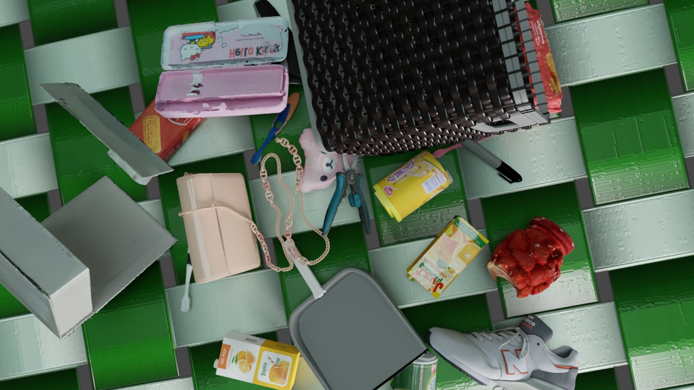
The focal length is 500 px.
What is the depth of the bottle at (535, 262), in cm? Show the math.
Edge pixels: (494, 280), (553, 221)
Physical size ≈ 12.1 cm
Apparent size = √((553 − 494)² + (280 − 221)²) = 83 px
Distance from the camera = focal length × physical size ÷ apparent size = 500 × 12.1 ÷ 83 = 72.9 cm
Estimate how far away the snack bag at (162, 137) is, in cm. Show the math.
Edge pixels: (196, 118), (138, 183)
Physical size ≈ 14.0 cm
Apparent size = √((196 − 138)² + (183 − 118)²) = 87 px
Distance from the camera = focal length × physical size ÷ apparent size = 500 × 14.0 ÷ 87 = 80.5 cm
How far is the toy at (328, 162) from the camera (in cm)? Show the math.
Edge pixels: (307, 128), (307, 192)
Physical size ≈ 10.0 cm
Apparent size = 192 − 128 = 64 px
Distance from the camera = focal length × physical size ÷ apparent size = 500 × 10.0 ÷ 64 = 78.1 cm
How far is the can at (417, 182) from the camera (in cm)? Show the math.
Edge pixels: (382, 207), (441, 165)
Physical size ≈ 10.8 cm
Apparent size = √((441 − 382)² + (207 − 165)²) = 72 px
Distance from the camera = focal length × physical size ÷ apparent size = 500 × 10.8 ÷ 72 = 75.0 cm
